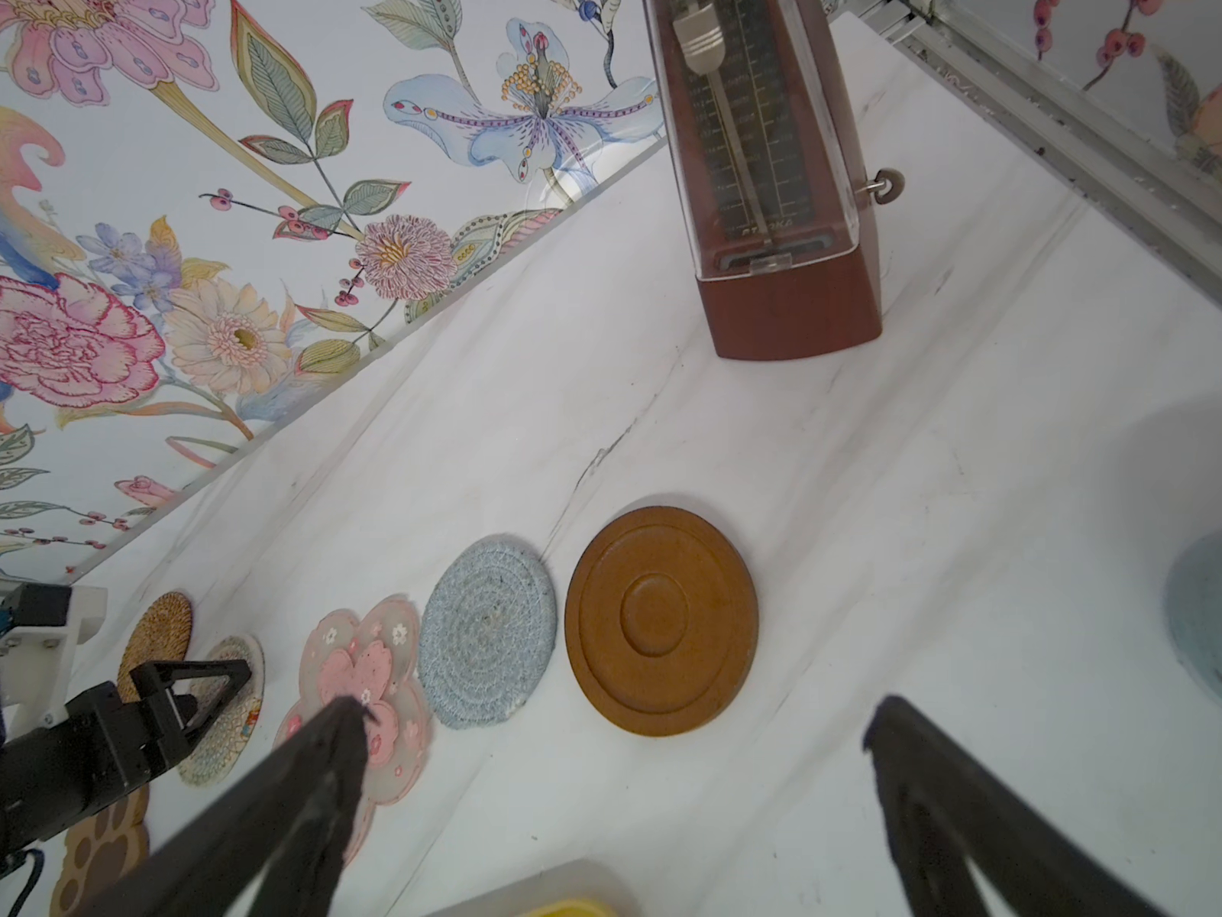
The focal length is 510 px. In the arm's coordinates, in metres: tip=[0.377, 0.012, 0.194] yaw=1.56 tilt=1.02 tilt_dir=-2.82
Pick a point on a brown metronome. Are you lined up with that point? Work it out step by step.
Brown metronome: pixel (776, 186)
Spot straight below the gripper: (785, 717)
Error right in the image: about 0.045 m
Error up in the image: about 0.196 m
Image right, in the arm's axes = (cos(yaw), sin(yaw)) = (cos(1.56), sin(1.56)) = (0.011, 1.000)
Image up, in the arm's axes = (-sin(yaw), cos(yaw)) = (-1.000, 0.011)
Move = error right * image right + error up * image up = 0.045 * (0.011, 1.000) + 0.196 * (-1.000, 0.011) = (-0.196, 0.047) m
Target = tip + move = (0.377, 0.012) + (-0.196, 0.047) = (0.181, 0.059) m
Length of the move = sqrt((-0.196)^2 + 0.047^2) = 0.202 m
Lined up (within 0.02 m)? 0.202 >= 0.02, so no
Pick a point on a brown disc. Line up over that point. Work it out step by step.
Brown disc: pixel (658, 603)
Spot straight below the gripper: (785, 717)
Error right in the image: about -0.058 m
Error up in the image: about 0.052 m
Image right, in the arm's axes = (cos(yaw), sin(yaw)) = (cos(1.56), sin(1.56)) = (0.011, 1.000)
Image up, in the arm's axes = (-sin(yaw), cos(yaw)) = (-1.000, 0.011)
Move = error right * image right + error up * image up = -0.058 * (0.011, 1.000) + 0.052 * (-1.000, 0.011) = (-0.053, -0.057) m
Target = tip + move = (0.377, 0.012) + (-0.053, -0.057) = (0.324, -0.045) m
Length of the move = sqrt((-0.053)^2 + (-0.057)^2) = 0.078 m
Already lined up (within 0.02 m)? 0.078 >= 0.02, so no
